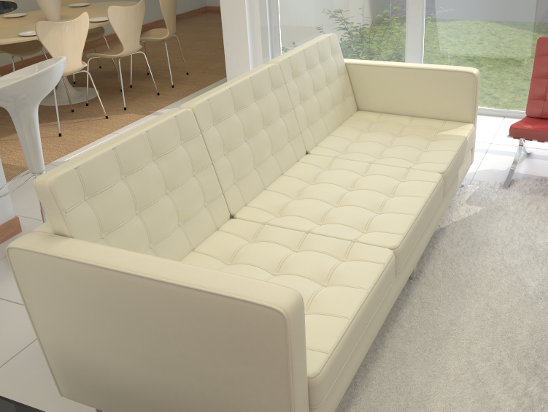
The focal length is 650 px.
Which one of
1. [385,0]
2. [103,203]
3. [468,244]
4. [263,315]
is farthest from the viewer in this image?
[385,0]

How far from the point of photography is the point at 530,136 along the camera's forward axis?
367cm

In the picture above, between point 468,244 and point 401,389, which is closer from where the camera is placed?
point 401,389

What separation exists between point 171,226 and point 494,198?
2152mm

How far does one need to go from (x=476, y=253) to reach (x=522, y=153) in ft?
4.94

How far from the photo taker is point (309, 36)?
559cm

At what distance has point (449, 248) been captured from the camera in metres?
3.28

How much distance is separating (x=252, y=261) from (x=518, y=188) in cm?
216

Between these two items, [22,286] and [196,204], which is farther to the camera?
[196,204]

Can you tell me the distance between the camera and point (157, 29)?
6708 millimetres

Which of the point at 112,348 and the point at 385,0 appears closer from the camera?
the point at 112,348

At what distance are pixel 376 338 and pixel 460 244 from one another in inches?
36.1

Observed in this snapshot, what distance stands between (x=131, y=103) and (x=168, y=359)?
4454 millimetres

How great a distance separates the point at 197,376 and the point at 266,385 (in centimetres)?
23

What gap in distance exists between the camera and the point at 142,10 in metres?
5.84

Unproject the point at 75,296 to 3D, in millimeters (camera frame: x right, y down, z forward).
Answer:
(-595, 270, 1985)

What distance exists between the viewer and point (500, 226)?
11.3ft

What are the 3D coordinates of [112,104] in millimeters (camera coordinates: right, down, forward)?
(-1481, -932, 6013)

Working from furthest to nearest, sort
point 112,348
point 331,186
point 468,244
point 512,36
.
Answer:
point 512,36
point 468,244
point 331,186
point 112,348

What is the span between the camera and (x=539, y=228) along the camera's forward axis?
341 cm

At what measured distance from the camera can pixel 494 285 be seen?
2.95 metres

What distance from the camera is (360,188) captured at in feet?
9.78

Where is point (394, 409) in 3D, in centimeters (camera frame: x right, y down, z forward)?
(43, 72, 230)
